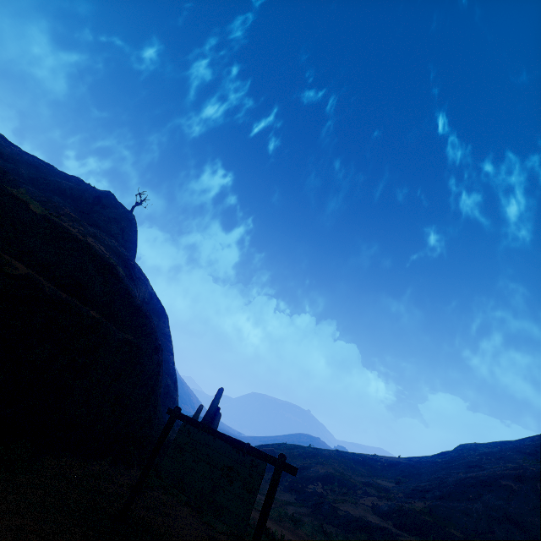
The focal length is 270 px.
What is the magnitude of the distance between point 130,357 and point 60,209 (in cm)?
1541

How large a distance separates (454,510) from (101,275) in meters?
27.2

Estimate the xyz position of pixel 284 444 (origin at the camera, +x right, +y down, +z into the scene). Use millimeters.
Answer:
(2396, 29842, 46469)

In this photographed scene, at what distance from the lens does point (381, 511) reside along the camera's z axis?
19.8 metres

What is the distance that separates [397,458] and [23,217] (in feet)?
169

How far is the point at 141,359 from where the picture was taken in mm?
11562

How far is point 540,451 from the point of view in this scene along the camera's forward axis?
94.3ft

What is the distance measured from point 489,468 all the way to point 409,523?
1428cm

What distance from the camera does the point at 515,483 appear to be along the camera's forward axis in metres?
19.5

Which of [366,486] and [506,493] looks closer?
[506,493]

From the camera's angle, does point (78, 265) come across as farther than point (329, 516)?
No

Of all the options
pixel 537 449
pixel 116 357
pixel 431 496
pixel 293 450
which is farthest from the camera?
pixel 293 450

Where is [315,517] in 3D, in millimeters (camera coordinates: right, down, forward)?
(3177, 17367, 19000)

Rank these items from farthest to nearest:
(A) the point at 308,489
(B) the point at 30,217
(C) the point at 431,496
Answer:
(A) the point at 308,489
(C) the point at 431,496
(B) the point at 30,217

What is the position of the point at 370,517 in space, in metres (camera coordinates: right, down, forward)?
(6.75, 16.65, 18.22)

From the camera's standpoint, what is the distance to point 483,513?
1798cm

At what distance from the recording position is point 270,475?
29.2m

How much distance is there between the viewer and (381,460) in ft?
123

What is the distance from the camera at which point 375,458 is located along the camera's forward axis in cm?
3822

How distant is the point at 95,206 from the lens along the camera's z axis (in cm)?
3200

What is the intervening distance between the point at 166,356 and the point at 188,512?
25364mm

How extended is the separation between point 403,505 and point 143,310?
21803 mm

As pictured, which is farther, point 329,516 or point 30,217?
point 329,516
